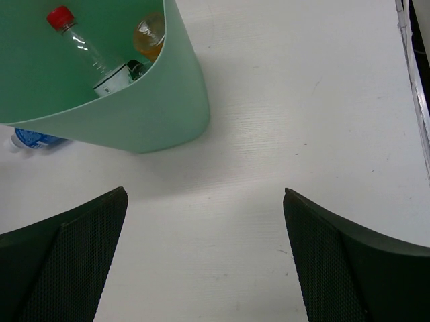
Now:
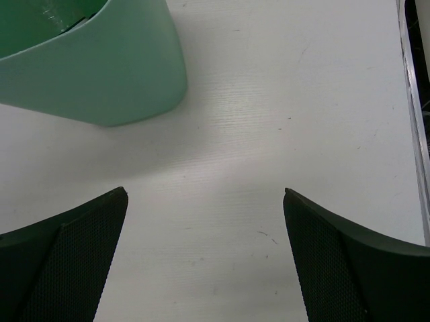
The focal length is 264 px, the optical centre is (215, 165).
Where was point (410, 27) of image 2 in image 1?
[417, 59]
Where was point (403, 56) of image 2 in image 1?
[412, 85]
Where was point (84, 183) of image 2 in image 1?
hidden
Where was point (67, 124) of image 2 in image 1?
[106, 151]
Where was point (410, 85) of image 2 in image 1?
[421, 111]
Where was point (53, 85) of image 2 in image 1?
[106, 124]
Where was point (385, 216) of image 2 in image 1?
[401, 237]
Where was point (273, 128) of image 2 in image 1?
[290, 153]
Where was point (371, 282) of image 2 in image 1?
on the gripper
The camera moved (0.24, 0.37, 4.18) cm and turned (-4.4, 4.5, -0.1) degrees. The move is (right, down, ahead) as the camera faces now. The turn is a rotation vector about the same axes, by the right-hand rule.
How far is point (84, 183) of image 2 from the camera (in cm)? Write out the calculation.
Same point in image 1: hidden, so can't triangulate
Estimated depth: about 43.2 cm
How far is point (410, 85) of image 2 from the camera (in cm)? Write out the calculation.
Same point in image 1: (421, 111)
Lens distortion: small
With the camera's turn undone = (421, 111) rotated by (4.4, -4.5, 0.1) degrees = (393, 93)
Shift in x = 393 - 410 = -17 px
Pixels from centre = 393 - 215 = 178 px
Depth = (focal length * move right - pixels from centre * move ahead) / shift = (264 * 0.24 - 178 * 4.18) / (-17) = (63.36 - 744.04) / (-17) = -680.68 / (-17) = 40.0 cm
